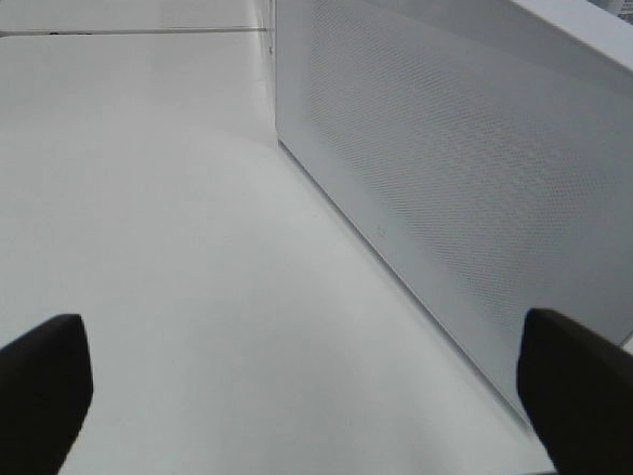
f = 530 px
1. Guess how far the white table seen at x=160, y=248 is from the lens. Measure in cm. Leave out the unit.
45.2
2. What's the depth of the spot at x=245, y=156 in this frame? Measure in cm. Leave out the unit.
52.6
3. What distance separates the spot at x=8, y=116 from the camera? Measure in cm. Leave out the unit.
55.4
